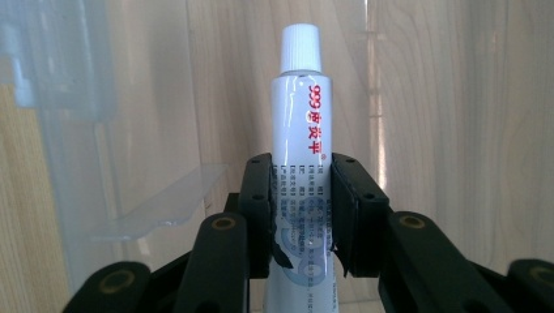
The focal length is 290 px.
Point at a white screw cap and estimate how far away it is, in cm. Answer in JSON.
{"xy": [301, 58], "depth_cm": 10.1}
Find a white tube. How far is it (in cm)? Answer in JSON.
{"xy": [301, 286], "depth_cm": 9.3}
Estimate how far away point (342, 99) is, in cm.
15.9
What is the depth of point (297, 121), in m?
0.096
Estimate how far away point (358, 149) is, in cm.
16.4
